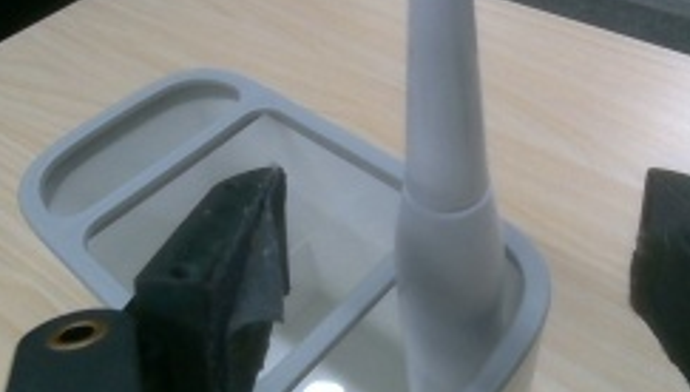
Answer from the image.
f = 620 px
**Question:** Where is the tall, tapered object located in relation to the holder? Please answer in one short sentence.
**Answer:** The tall, tapered object is standing inside a compartment of the holder.

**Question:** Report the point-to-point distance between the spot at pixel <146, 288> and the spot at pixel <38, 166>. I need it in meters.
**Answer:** 0.140

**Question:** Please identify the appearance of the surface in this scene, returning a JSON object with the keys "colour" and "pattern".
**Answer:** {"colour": "light beige", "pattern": "wood grain"}

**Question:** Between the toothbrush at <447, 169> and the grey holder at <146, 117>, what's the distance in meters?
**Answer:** 0.135

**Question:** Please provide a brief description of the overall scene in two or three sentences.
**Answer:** A grey-rimmed holder with several compartments rests on a pale wood-grain surface, and a tall, tapered, light grey object stands upright in it. Dark gripper fingers are visible at the lower left and on the right side of the view.

